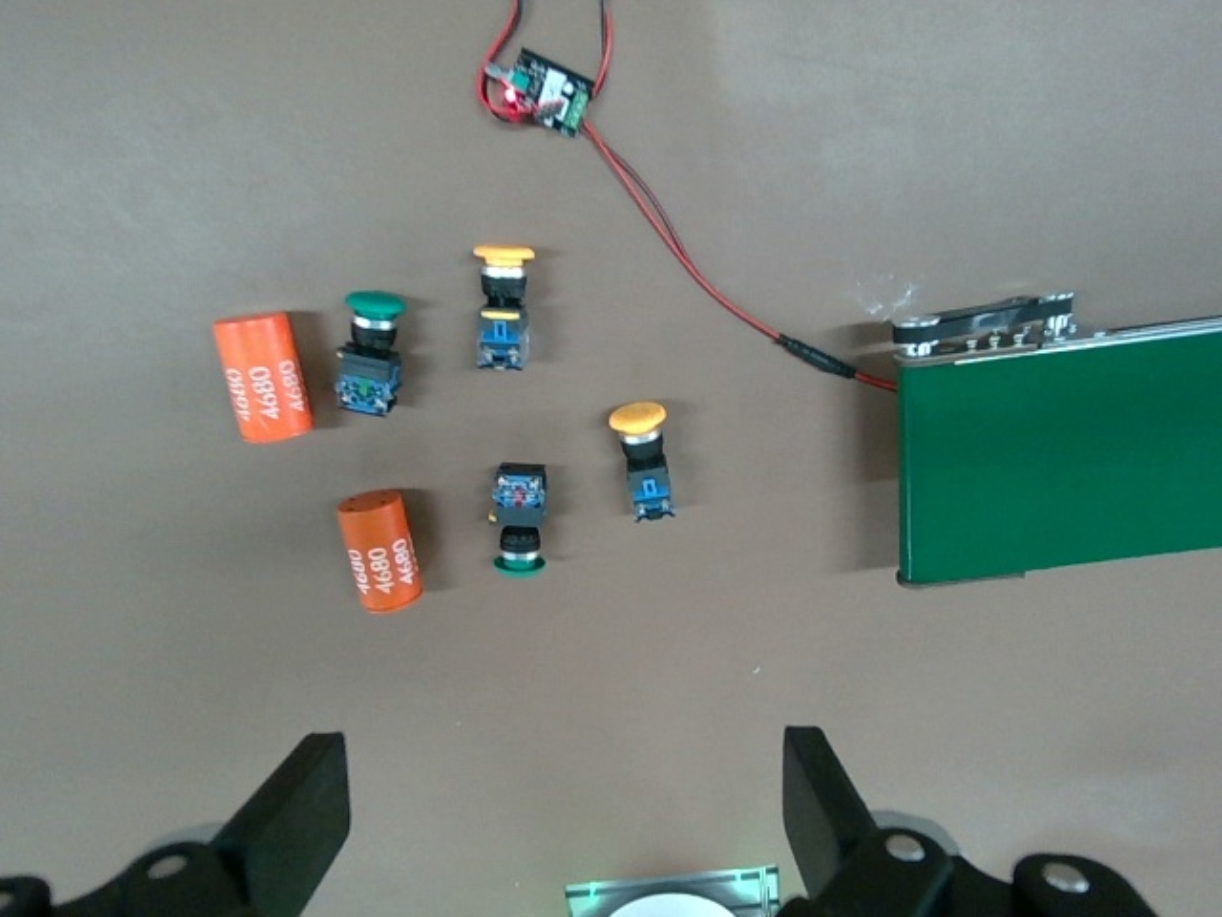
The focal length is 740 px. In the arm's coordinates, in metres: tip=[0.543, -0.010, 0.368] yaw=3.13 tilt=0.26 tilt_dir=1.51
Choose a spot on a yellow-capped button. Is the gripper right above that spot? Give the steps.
Yellow-capped button: pixel (638, 419)
Going straight down, the gripper lands at: (606, 373)
Offset right in the image ≈ 0.022 m
Offset up in the image ≈ -0.025 m
Image right, in the arm's axes = (cos(yaw), sin(yaw)) = (cos(3.13), sin(3.13)) = (-1.000, 0.012)
Image up, in the arm's axes = (-sin(yaw), cos(yaw)) = (-0.012, -1.000)
Move = offset right · image right + offset up · image up = 0.022 · (-1.000, 0.012) + (-0.025) · (-0.012, -1.000) = (-0.022, 0.025) m
Goal = tip + move = (0.543, -0.010) + (-0.022, 0.025) = (0.521, 0.015) m
Length of the move = √((-0.022)² + 0.025²) = 0.033 m
Lined up (within 0.02 m)? 0.033 ≥ 0.02, so no
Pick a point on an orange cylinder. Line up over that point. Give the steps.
Orange cylinder: pixel (260, 363)
Going straight down, the gripper lands at: (606, 373)
Offset right in the image ≈ -0.223 m
Offset up in the image ≈ 0.020 m
Image right, in the arm's axes = (cos(yaw), sin(yaw)) = (cos(3.13), sin(3.13)) = (-1.000, 0.012)
Image up, in the arm's axes = (-sin(yaw), cos(yaw)) = (-0.012, -1.000)
Move = offset right · image right + offset up · image up = -0.223 · (-1.000, 0.012) + 0.020 · (-0.012, -1.000) = (0.223, -0.023) m
Goal = tip + move = (0.543, -0.010) + (0.223, -0.023) = (0.766, -0.033) m
Length of the move = √(0.223² + (-0.023)²) = 0.224 m
Lined up to begin with (within 0.02 m)? 0.224 ≥ 0.02, so no
